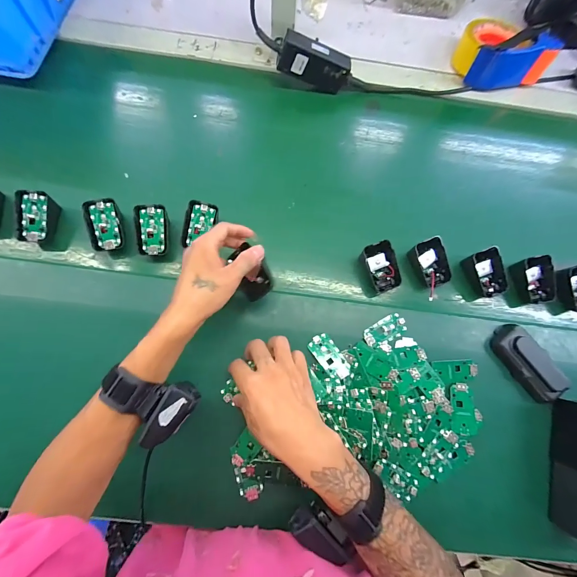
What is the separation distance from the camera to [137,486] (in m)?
0.334

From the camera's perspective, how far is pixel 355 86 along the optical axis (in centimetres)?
51.3

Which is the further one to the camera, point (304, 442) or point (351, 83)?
point (351, 83)

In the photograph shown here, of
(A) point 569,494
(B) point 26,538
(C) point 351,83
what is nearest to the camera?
(B) point 26,538

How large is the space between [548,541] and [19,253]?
2.670 feet

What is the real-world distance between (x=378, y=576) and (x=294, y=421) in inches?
6.64

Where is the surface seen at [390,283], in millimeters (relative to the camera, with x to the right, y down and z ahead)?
(149, -7, 436)

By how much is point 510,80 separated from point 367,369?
58.5 cm

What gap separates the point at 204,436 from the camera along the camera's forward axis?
0.385 metres

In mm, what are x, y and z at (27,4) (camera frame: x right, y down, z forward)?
(-403, -439, 459)

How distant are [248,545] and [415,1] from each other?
3.006 ft

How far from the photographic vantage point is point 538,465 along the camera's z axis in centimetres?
41.0

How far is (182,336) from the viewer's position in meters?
0.315

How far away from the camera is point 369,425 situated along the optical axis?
35.8 cm

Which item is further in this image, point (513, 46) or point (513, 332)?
point (513, 46)

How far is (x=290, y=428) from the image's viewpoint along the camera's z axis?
0.982ft

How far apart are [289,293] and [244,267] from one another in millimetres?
97

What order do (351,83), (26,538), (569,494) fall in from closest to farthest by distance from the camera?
(26,538) < (569,494) < (351,83)

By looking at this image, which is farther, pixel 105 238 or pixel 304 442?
pixel 105 238

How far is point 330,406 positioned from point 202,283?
0.714 feet

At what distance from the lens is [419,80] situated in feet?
1.793

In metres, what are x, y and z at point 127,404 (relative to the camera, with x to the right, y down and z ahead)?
(-0.156, 0.112, 0.289)

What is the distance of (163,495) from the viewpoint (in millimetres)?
347
